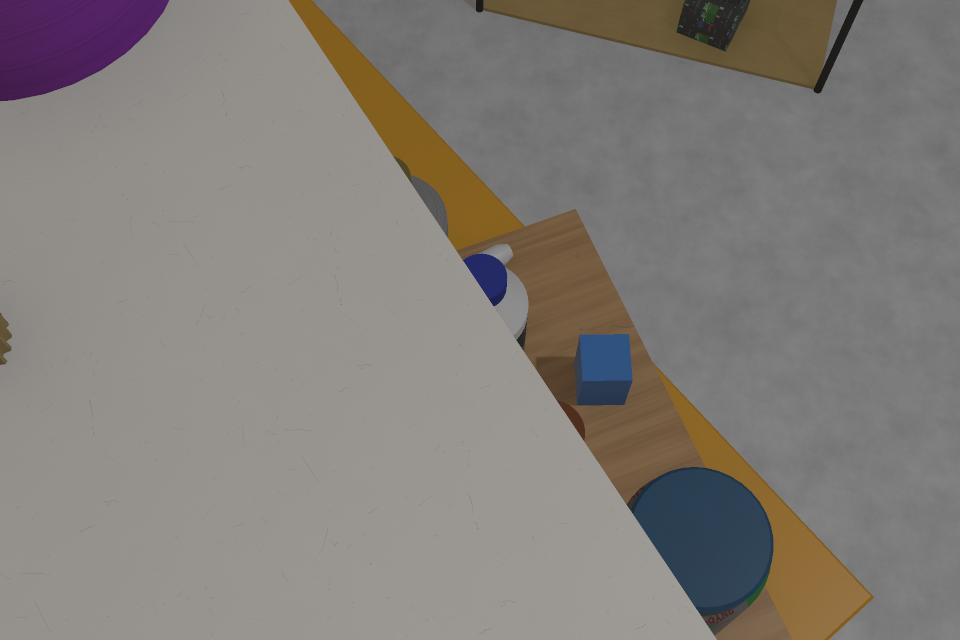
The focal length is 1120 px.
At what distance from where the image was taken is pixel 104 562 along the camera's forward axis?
0.292 metres

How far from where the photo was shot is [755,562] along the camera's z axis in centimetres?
58.4

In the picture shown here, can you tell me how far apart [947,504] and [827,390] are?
23.1cm

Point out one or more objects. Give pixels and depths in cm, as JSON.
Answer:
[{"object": "jar", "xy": [708, 538], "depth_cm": 58.9}]

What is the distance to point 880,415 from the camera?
166.8 cm

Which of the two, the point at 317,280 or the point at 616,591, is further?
the point at 317,280

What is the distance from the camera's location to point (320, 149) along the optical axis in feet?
1.136

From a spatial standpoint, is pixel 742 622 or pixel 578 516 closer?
pixel 578 516

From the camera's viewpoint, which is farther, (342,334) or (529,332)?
(529,332)

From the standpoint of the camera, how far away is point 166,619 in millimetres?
286

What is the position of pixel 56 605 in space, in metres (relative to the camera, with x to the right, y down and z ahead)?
(-0.109, 0.073, 0.287)

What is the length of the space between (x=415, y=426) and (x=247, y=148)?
10.5cm

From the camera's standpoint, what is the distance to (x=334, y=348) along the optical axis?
1.043ft

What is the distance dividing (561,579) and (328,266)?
112mm

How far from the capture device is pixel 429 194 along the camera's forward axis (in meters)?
0.664

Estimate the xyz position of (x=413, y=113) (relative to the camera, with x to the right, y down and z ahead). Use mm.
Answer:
(-50, -154, 837)

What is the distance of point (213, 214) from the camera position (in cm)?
33.6

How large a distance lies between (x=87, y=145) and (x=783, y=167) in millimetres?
1640
